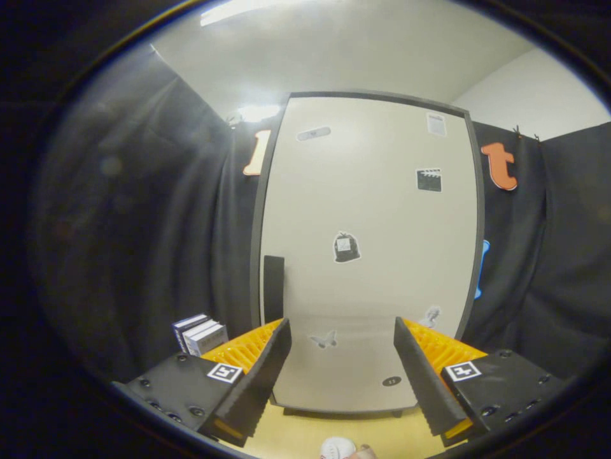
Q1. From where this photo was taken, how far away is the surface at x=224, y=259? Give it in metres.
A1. 0.921m

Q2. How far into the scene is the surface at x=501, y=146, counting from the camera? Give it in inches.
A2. 23.1in

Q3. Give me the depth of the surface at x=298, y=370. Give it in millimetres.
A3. 306mm

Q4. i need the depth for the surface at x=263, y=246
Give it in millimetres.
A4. 316mm

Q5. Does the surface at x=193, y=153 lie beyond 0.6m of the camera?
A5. Yes

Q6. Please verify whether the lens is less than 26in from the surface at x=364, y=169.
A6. Yes

